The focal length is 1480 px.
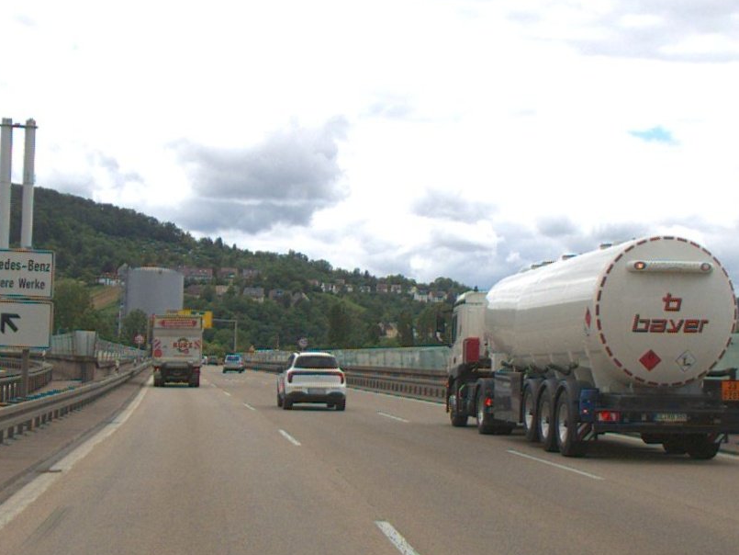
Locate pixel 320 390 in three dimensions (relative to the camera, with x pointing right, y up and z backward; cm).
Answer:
(-143, -315, -4311)

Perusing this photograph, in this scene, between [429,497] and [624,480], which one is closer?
[429,497]

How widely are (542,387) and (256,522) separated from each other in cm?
1314

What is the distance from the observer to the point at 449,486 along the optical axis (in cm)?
1796

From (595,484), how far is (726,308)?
5.06m

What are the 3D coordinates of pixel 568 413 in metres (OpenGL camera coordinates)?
(3.22, -2.10, -24.23)

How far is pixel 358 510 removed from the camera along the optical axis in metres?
15.0

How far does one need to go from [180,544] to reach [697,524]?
5.27 m

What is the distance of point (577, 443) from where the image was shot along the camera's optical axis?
23.8 m

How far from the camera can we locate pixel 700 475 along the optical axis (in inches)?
803

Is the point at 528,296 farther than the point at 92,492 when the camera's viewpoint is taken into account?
Yes

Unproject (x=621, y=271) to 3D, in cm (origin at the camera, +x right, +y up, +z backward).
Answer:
(376, 8, -2246)

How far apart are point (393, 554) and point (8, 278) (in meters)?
18.2

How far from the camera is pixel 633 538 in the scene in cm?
1323

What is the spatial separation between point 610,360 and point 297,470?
6034 mm

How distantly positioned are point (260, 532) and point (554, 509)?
3.90 meters

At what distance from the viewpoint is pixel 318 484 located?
17887 millimetres

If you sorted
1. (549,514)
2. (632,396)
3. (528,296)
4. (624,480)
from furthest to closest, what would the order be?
(528,296), (632,396), (624,480), (549,514)

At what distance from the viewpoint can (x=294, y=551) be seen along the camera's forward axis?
11860mm

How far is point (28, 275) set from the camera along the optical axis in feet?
93.5

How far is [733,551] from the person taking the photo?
12423 millimetres

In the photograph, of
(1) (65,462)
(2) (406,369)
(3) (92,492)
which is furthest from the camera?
(2) (406,369)

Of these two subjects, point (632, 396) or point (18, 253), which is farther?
point (18, 253)
